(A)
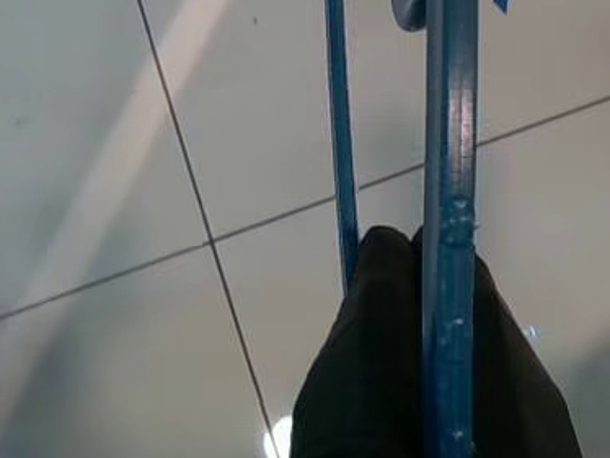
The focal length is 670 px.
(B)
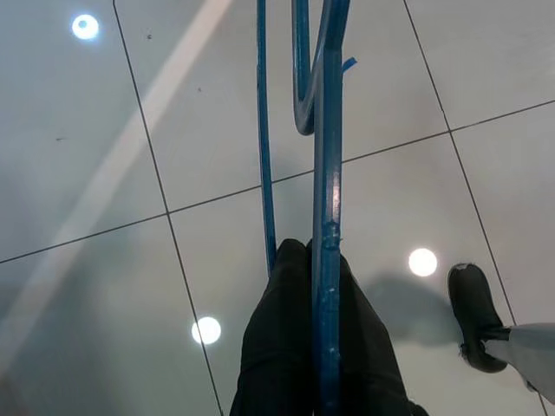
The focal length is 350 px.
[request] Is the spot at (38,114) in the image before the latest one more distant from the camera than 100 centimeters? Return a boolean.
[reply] False
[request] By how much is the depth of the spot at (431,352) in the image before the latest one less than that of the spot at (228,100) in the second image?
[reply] 57.5 centimeters
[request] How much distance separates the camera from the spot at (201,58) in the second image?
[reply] 64.5 centimeters
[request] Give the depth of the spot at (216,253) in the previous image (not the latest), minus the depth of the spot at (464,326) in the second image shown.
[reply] 10.7 centimeters
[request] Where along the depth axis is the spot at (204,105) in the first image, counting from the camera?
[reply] 69.0 centimeters
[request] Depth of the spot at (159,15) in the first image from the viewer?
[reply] 70.1 centimeters
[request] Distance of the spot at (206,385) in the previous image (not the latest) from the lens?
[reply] 68.2 centimeters
